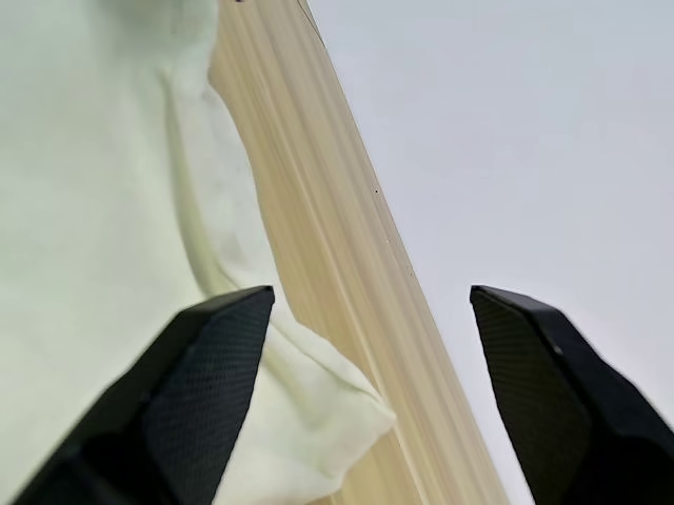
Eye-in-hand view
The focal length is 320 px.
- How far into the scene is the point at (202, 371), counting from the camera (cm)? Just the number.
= 6.3
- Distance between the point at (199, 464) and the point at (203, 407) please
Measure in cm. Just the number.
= 1.1
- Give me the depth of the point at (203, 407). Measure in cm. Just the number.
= 6.4
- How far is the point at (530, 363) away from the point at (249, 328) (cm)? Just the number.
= 6.5
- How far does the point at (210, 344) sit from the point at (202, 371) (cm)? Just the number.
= 0.5
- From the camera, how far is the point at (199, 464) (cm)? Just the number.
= 6.3
